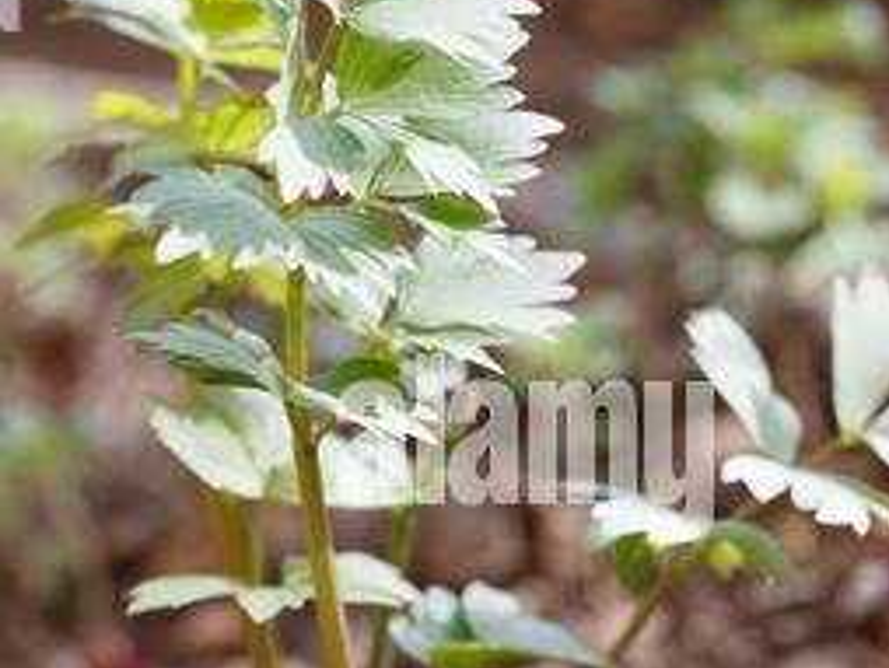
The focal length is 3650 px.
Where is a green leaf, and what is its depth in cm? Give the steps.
Pixel: (281, 596)
Edge pixels: (127, 603), (411, 585)
Size in pixels = √((411 - 127)² + (603 - 585)²) = 285 px
True size ≈ 4.6 cm
Depth = focal length × true size / size in pixels = 3650 × 4.6 / 285 = 58.9 cm
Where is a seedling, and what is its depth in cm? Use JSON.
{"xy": [316, 285], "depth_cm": 57.9}
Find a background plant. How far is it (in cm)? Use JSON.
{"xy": [761, 110], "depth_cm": 89.1}
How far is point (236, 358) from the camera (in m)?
0.543
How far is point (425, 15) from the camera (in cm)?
54.1
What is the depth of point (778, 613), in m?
0.847
